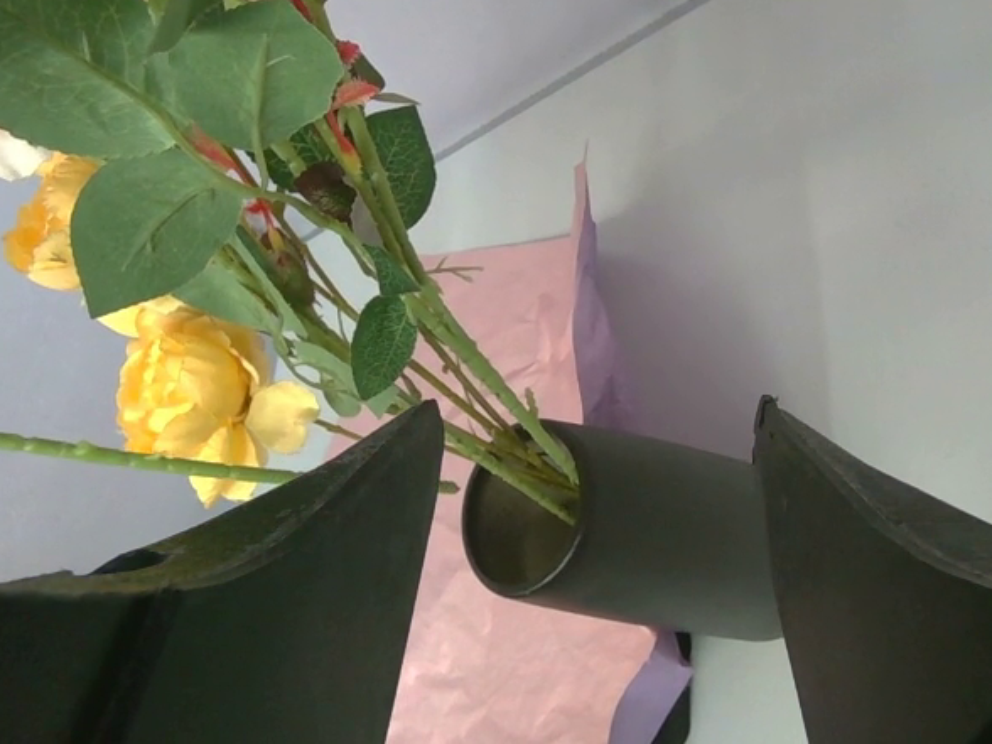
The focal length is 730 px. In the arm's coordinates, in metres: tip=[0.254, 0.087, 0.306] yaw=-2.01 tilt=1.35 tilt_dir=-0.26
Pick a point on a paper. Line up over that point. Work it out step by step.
Paper: pixel (520, 672)
Where the gripper would land: (965, 553)
Offset right in the picture ≈ -0.313 m
Offset up in the picture ≈ -0.063 m
Picture right, in the arm's axes = (cos(yaw), sin(yaw)) = (cos(-2.01), sin(-2.01)) = (-0.425, -0.905)
Picture up, in the arm's axes = (-sin(yaw), cos(yaw)) = (0.905, -0.425)
Move = offset right × picture right + offset up × picture up = -0.313 × (-0.425, -0.905) + (-0.063) × (0.905, -0.425) = (0.076, 0.310) m
Target = tip + move = (0.254, 0.087) + (0.076, 0.310) = (0.330, 0.397) m
Distance to move = √(0.076² + 0.310²) = 0.319 m
Lined up before moving (within 0.02 m)? 0.319 ≥ 0.02, so no
